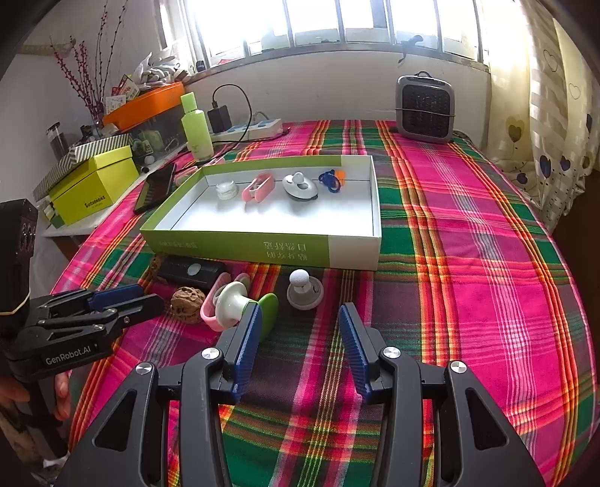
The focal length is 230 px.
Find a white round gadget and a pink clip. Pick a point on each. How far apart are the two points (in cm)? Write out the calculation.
White round gadget: pixel (305, 290), depth ≈ 15.0 cm
Pink clip: pixel (263, 183), depth ≈ 26.7 cm
Offset in the image plane ≈ 11.7 cm
Depth offset = 26.7 − 15.0 = 11.7 cm
Total distance = √(offset in the image plane² + depth offset²) = √(11.7² + 11.7²) = 16.5 cm
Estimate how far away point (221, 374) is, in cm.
7.1
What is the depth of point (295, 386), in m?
0.12
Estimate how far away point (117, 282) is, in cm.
21.4
